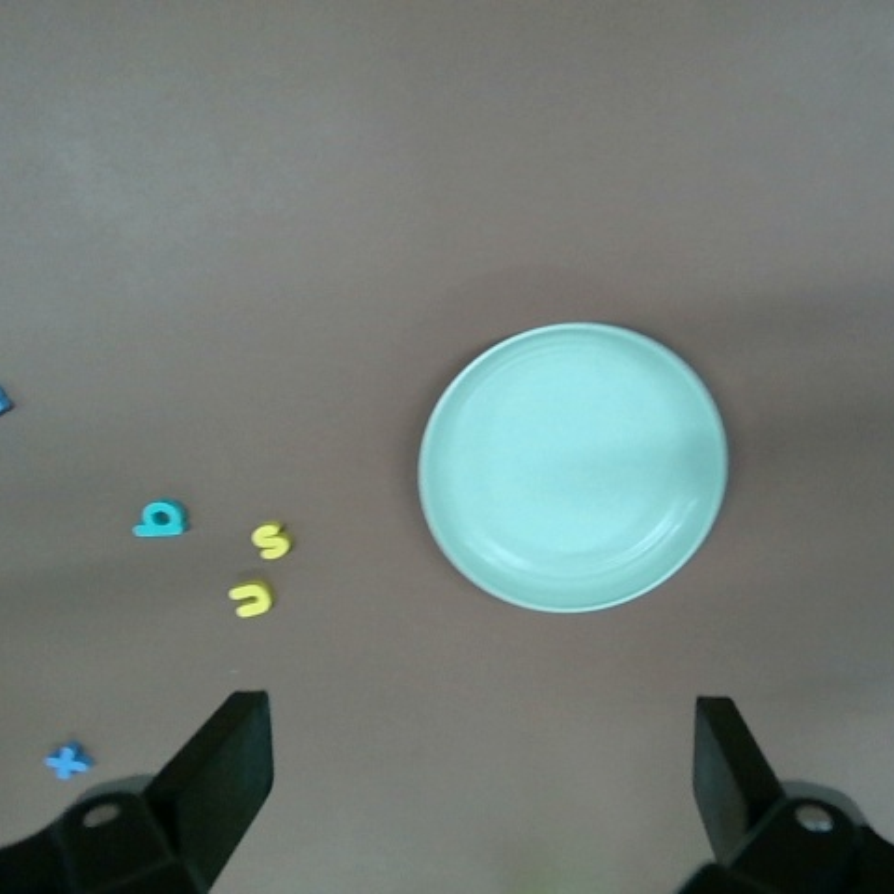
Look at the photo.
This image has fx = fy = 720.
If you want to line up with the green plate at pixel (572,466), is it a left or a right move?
right

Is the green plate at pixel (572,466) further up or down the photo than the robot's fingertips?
up

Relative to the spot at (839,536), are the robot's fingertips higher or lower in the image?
lower

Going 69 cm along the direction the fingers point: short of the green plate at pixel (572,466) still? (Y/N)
N

